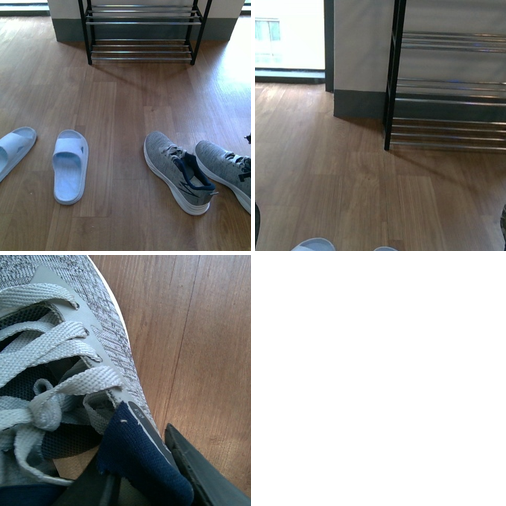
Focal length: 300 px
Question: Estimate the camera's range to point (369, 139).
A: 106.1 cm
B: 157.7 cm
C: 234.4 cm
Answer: A: 106.1 cm

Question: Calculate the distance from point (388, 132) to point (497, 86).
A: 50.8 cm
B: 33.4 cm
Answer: A: 50.8 cm

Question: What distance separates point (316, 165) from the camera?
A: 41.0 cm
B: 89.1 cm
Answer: B: 89.1 cm

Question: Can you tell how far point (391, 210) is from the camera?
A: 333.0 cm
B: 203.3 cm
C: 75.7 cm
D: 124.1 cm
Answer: C: 75.7 cm

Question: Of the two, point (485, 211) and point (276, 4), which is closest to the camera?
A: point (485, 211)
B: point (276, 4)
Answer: A: point (485, 211)

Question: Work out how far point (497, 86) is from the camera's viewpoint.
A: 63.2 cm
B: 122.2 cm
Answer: B: 122.2 cm

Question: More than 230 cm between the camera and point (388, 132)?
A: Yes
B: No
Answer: B: No

